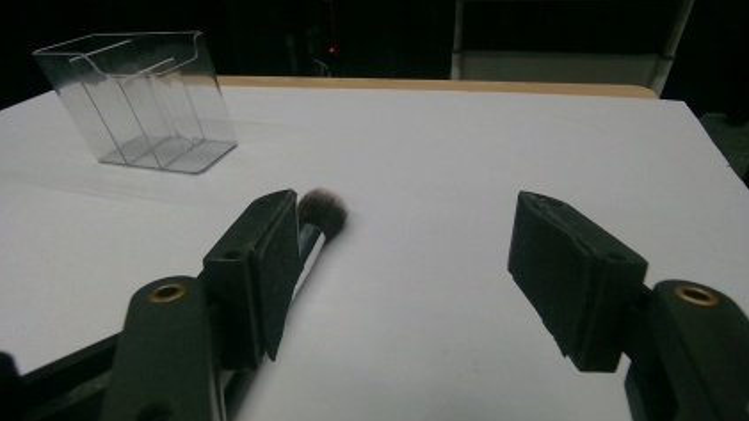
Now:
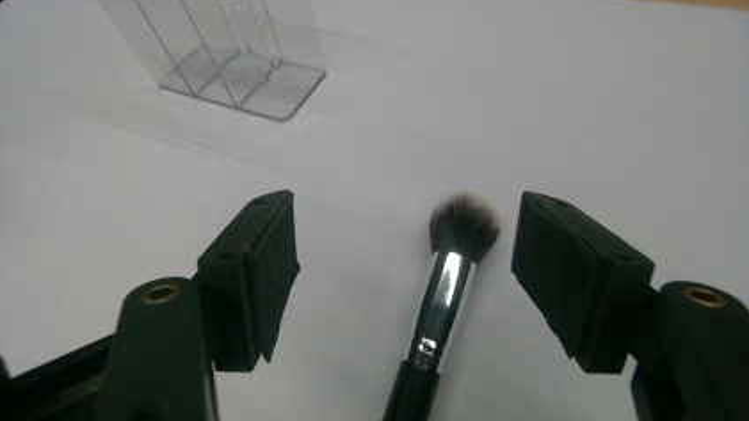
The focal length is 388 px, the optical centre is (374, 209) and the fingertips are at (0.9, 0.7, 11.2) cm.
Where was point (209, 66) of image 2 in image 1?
[145, 146]
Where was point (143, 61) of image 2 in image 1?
[90, 145]
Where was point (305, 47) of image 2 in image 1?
[222, 131]
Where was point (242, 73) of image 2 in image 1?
[170, 149]
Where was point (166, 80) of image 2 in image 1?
[106, 158]
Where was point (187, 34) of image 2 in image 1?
[132, 128]
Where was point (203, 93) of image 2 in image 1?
[136, 162]
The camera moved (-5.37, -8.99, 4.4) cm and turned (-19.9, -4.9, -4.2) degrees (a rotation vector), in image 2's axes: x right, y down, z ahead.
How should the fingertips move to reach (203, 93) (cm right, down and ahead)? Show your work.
Match in image 1: (136, 162)
Lens distortion: small
With the camera's turn undone = (136, 162) rotated by (19.9, 4.9, 4.2) degrees = (165, 1)
Shift in y = 1 − 93 = -92 px
Pixels from centre = 1 − 209 = -208 px
Depth = (focal length × move down − pixels from centre × move ahead) ÷ shift = (388 × (-8.99) − (-208) × 4.4) ÷ (-92) = (-3488.12 − (-915.2)) ÷ (-92) = -2572.92 ÷ (-92) = 28.0 cm
Right of the camera = (x − centre x) × depth ÷ focal length = (203 − 374) × 28.0 ÷ 388 = -12.3 cm
Down from the camera = (y − centre y) × depth ÷ focal length = (93 − 209) × 28.0 ÷ 388 = -8.4 cm
From the fingertips = (right, down, depth) − fingertips = (-12.3, -8.4, 28.0) − (0.9, 0.7, 11.2) = (-13.2, -9.1, 16.8) cm
Would the fingertips close on that exact spot? no
